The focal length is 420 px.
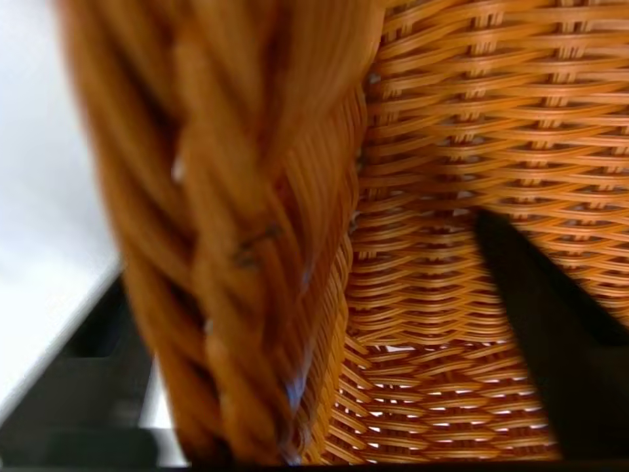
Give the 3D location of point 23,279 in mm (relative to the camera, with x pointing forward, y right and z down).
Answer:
(134, -95, 14)

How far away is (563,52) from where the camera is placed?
0.325 feet

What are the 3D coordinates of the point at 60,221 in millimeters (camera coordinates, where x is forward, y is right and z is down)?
(124, -76, -4)

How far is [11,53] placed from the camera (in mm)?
98

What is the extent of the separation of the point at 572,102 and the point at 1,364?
203 millimetres

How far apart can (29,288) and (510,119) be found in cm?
15.3

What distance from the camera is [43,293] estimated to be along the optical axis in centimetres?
13.8

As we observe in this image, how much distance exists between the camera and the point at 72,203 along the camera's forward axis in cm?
12.2

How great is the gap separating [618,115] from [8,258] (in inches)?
6.95

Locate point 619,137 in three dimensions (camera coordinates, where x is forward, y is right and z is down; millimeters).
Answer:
(108, 77, -25)

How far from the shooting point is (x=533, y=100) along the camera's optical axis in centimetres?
10.4

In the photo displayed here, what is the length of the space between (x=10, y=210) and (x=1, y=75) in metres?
0.039

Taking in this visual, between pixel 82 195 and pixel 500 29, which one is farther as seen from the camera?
pixel 82 195

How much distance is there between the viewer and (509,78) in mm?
102

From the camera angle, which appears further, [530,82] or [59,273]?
[59,273]

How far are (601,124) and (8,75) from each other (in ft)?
0.483

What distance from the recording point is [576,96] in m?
0.104

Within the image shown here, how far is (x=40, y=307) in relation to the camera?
0.462 ft

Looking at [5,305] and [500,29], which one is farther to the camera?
[5,305]

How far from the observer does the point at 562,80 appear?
0.335ft

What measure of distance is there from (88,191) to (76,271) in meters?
0.031
